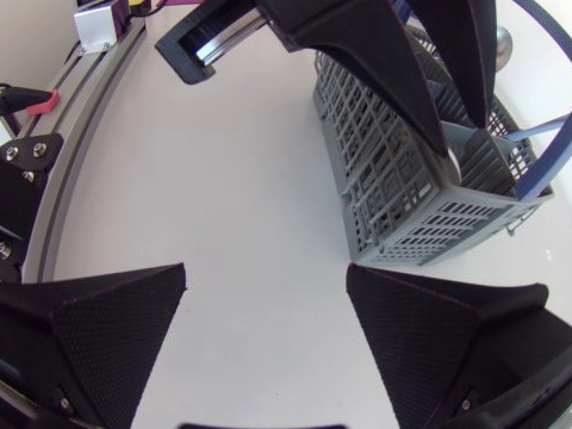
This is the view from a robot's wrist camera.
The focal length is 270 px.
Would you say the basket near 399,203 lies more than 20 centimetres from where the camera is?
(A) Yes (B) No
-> B
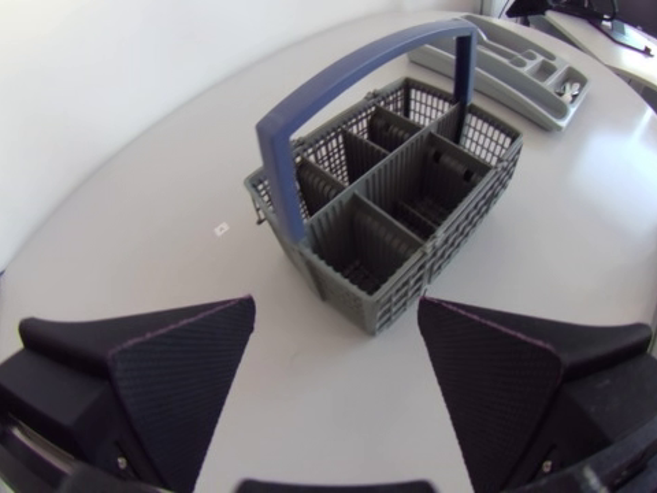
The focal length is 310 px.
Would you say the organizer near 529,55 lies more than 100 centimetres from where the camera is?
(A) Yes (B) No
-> B
